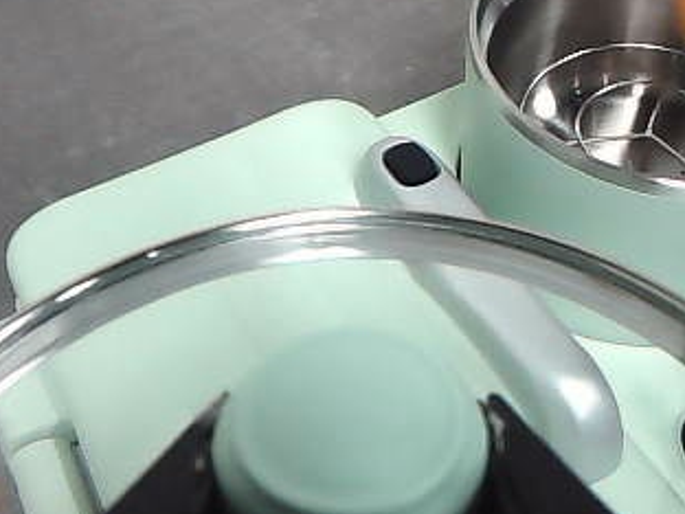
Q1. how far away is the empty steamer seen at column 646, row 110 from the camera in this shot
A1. around 43.5 centimetres

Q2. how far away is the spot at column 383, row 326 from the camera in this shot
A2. around 36.0 centimetres

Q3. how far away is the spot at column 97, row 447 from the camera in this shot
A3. around 34.2 centimetres

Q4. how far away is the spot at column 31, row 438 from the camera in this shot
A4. around 35.6 centimetres

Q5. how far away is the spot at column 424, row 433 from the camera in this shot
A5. around 9.9 centimetres

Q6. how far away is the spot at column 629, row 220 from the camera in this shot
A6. around 34.7 centimetres

